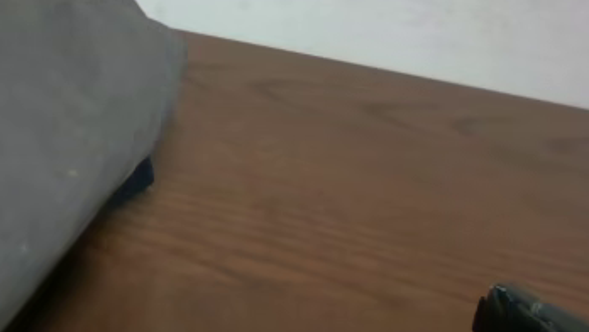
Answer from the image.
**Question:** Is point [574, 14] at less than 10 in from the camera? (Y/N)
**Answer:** N

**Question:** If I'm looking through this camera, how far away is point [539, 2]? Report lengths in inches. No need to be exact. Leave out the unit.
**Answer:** 24

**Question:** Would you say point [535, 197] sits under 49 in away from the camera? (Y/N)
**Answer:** Y

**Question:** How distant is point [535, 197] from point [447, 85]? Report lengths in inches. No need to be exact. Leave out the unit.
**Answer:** 8

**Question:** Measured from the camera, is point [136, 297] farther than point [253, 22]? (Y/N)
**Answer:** N

